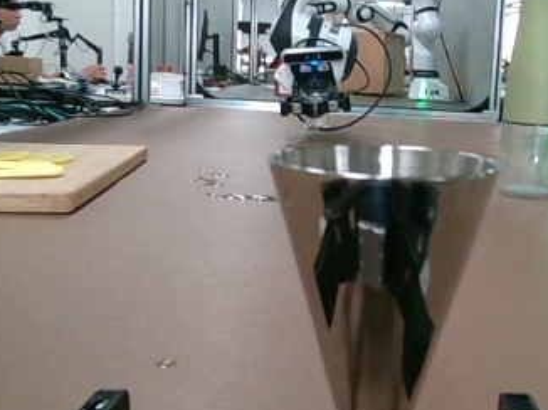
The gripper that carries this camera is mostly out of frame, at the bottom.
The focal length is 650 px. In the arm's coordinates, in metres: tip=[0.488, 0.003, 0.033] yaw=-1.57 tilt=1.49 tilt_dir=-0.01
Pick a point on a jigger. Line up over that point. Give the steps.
Jigger: pixel (379, 215)
Spot straight below the gripper: (316, 406)
Offset right in the image ~ 0.012 m
Offset up in the image ~ -0.037 m, ignoring height (the point only appears above the landing spot because of the viewpoint)
Image right, in the arm's axes = (cos(yaw), sin(yaw)) = (cos(-1.57), sin(-1.57)) = (0.001, -1.000)
Image up, in the arm's axes = (-sin(yaw), cos(yaw)) = (1.000, 0.001)
Move = offset right * image right + offset up * image up = 0.012 * (0.001, -1.000) + (-0.037) * (1.000, 0.001) = (-0.037, -0.012) m
Goal = tip + move = (0.488, 0.003) + (-0.037, -0.012) = (0.451, -0.009) m
Length of the move = sqrt((-0.037)**2 + (-0.012)**2) = 0.039 m
Lined up to begin with (within 0.02 m)? 0.039 >= 0.02, so no
